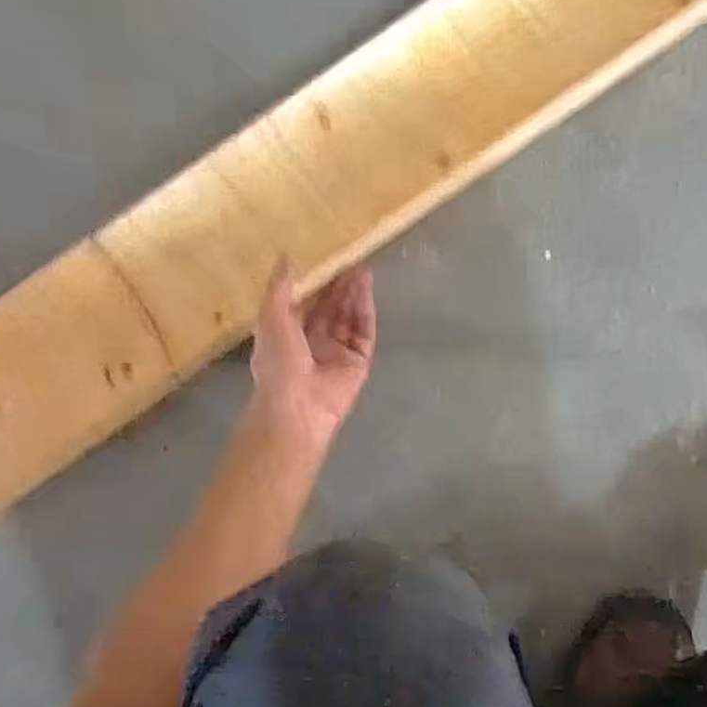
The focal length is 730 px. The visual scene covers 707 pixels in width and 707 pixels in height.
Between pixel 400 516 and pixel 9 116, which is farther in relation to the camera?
pixel 9 116

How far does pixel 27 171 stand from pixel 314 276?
303 millimetres

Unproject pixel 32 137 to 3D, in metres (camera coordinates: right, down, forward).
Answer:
(-0.280, -0.190, 0.664)

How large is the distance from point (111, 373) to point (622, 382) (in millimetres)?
411

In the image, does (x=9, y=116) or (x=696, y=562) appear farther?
(x=9, y=116)

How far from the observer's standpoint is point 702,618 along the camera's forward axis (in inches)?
22.13

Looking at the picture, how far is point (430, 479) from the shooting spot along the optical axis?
0.590 m

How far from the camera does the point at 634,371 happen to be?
578mm

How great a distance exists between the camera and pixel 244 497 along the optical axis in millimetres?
451

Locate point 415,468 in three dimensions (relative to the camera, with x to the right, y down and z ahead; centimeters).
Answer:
(5.2, 9.4, 59.1)

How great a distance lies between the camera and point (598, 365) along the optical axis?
1.914ft

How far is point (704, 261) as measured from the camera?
57.5 cm

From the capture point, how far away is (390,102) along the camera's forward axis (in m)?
0.587

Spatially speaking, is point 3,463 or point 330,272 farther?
point 3,463

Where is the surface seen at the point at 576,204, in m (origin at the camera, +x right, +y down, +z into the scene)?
(0.181, -0.120, 0.578)

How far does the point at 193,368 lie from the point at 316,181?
179 mm

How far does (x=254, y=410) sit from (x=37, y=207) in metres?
0.328

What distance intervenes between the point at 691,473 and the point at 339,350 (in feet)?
0.988

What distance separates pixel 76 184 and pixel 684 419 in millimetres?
579

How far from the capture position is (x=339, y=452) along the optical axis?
585 millimetres

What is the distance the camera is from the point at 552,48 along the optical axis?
58.0 centimetres
